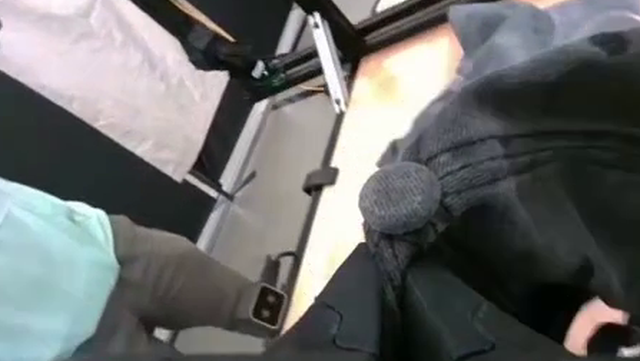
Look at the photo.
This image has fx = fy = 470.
distance camera the spot at pixel (488, 142)
About 121 mm
Depth check: which is nearer the camera, the spot at pixel (133, 208) or the spot at pixel (600, 139)?
The spot at pixel (600, 139)
Let me know the depth of the spot at pixel (596, 20).
About 437 mm
Depth to the spot at pixel (118, 9), please.
About 2316 mm
